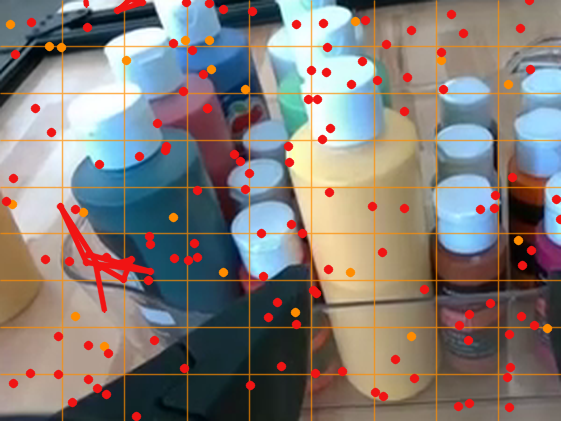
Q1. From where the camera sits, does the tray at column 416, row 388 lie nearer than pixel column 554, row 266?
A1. no

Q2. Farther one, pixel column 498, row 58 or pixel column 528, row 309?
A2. pixel column 498, row 58

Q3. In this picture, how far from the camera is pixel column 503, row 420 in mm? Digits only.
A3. 270

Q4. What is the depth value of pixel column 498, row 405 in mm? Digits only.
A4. 276

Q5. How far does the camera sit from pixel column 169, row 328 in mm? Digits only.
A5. 258

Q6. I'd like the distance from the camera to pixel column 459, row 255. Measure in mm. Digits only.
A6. 237

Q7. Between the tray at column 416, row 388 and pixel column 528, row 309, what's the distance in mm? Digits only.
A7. 78

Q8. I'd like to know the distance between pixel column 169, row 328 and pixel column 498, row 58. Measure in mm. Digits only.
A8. 397

